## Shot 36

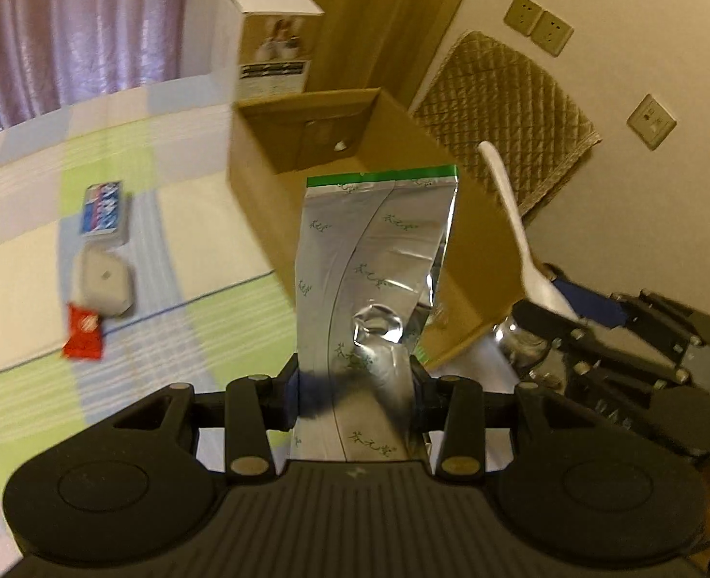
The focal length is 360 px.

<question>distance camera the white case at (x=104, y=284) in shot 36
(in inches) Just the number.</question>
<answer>11.4</answer>
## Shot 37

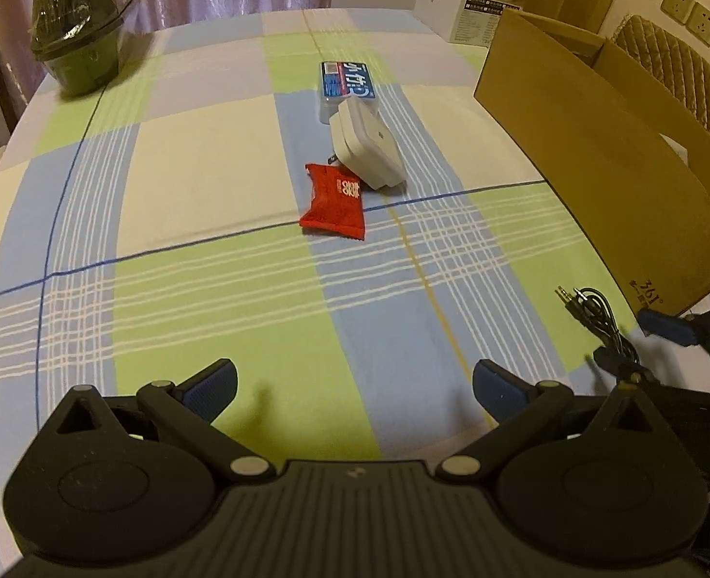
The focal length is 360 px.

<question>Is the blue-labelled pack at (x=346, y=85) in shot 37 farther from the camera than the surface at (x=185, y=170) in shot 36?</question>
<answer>Nope.</answer>
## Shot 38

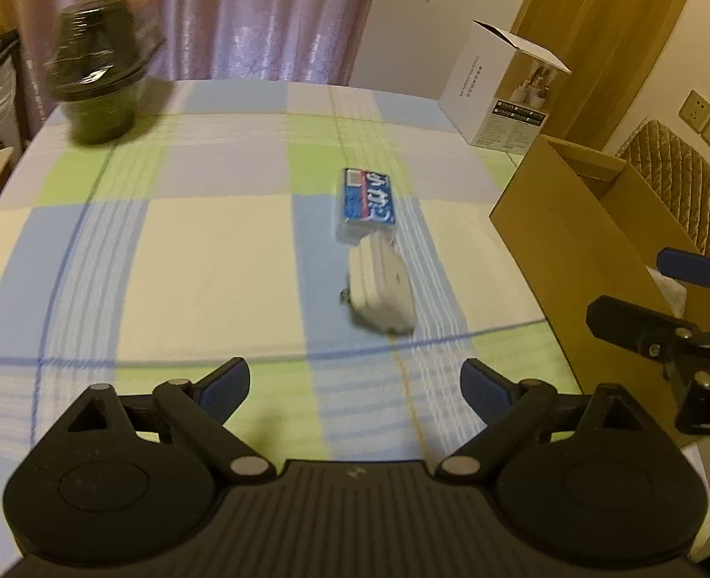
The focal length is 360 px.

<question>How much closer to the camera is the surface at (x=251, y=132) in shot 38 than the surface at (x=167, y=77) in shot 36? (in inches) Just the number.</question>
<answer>30.8</answer>
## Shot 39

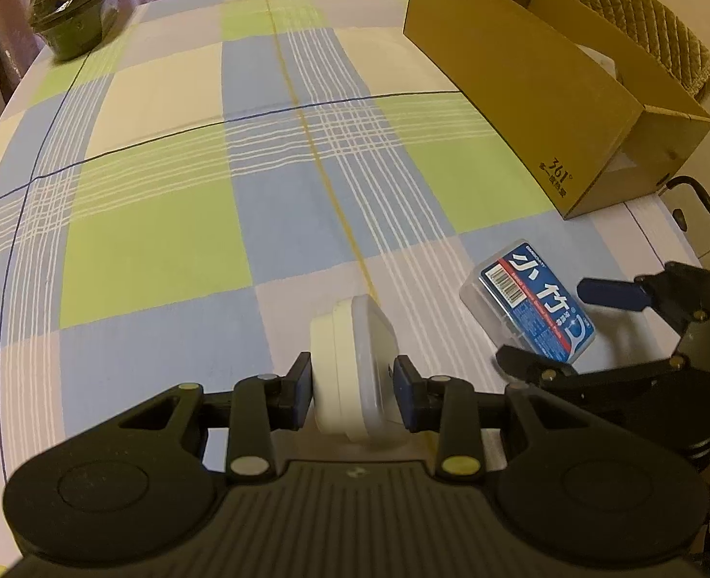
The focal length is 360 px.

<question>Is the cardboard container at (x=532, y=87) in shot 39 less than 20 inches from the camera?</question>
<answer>Yep.</answer>
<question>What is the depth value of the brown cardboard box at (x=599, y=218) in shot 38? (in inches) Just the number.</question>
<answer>10.3</answer>
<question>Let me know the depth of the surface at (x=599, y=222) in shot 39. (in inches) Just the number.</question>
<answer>10.9</answer>
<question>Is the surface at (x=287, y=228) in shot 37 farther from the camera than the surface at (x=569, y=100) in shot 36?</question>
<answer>Nope.</answer>
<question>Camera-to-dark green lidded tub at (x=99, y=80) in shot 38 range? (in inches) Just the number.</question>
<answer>10.1</answer>
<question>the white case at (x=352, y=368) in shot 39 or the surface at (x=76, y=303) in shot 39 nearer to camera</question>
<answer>white case at (x=352, y=368) in shot 39</answer>
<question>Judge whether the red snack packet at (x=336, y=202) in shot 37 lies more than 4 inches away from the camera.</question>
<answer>Yep.</answer>
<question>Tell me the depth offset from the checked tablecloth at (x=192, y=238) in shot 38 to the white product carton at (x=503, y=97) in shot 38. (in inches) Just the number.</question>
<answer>5.9</answer>
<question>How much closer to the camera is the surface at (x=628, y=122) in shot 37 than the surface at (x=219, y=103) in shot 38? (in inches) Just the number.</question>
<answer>8.9</answer>
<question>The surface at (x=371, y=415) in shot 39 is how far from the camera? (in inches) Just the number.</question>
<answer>4.8</answer>
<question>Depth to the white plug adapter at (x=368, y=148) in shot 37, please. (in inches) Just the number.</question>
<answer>9.3</answer>
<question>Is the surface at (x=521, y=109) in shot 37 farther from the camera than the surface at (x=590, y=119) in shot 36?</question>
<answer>Nope.</answer>
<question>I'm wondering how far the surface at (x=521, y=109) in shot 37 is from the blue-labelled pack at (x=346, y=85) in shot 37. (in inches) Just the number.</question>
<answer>7.2</answer>
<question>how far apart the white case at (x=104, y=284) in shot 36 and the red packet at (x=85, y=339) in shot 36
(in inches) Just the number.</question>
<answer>2.4</answer>
